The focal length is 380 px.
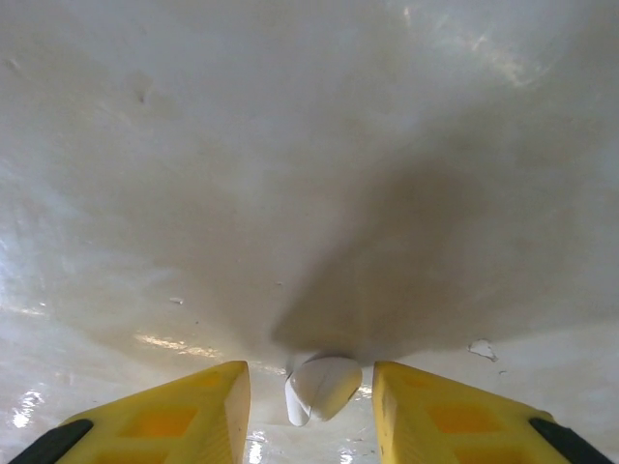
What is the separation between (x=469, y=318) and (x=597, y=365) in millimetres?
45

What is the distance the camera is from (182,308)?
0.269ft

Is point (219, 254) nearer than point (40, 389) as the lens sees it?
Yes

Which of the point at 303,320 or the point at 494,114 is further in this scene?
the point at 303,320

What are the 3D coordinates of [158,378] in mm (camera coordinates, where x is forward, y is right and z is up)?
(101, -41, -38)

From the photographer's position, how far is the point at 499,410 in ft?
0.218

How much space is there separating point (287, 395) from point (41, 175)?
0.073 m

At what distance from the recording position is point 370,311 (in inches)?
3.28

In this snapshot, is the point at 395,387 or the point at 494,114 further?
the point at 395,387

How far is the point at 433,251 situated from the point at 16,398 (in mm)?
121

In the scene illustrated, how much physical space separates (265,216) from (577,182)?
0.052m

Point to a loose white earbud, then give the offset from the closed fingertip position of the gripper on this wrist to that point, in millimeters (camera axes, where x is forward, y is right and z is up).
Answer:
(324, 385), offset (-3, 3, 0)

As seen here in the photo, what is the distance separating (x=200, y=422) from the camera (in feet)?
0.208

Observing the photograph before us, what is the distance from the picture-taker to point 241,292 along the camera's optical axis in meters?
0.079

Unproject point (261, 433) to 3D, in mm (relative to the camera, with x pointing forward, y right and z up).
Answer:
(125, -16, -65)

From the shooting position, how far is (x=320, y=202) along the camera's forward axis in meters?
0.064

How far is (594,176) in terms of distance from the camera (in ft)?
0.200

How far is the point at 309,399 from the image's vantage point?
0.296 feet
